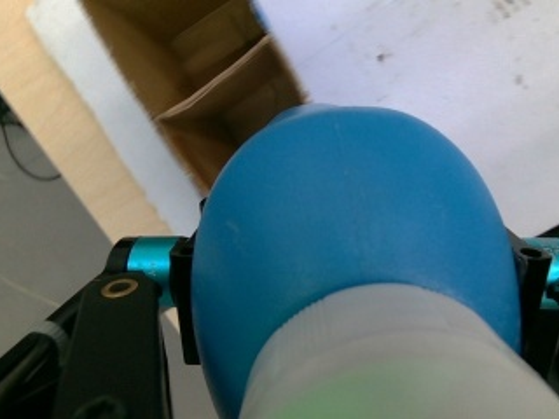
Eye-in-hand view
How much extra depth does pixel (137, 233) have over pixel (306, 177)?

0.403 m.

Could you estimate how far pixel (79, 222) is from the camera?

1.241 m.

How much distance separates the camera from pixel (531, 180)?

0.393 m.

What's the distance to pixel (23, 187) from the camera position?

1.238 m.

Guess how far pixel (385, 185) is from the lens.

0.071 m.

